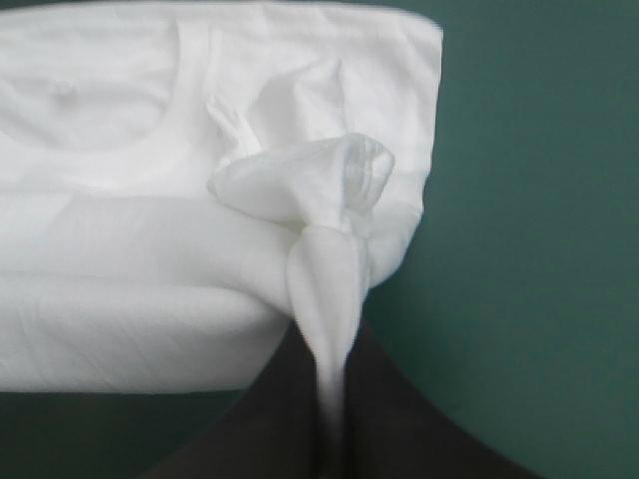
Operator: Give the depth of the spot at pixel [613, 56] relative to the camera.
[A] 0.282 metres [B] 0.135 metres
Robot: A
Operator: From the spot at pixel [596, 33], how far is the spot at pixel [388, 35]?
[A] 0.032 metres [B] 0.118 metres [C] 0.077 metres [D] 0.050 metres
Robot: B
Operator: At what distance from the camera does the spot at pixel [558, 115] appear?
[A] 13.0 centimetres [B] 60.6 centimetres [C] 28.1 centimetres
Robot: C
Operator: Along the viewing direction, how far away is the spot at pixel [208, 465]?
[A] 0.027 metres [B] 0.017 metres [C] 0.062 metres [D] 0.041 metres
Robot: C
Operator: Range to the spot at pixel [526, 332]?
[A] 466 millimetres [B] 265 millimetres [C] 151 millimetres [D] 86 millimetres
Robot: B
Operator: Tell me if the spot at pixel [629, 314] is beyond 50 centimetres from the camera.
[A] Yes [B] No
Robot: B
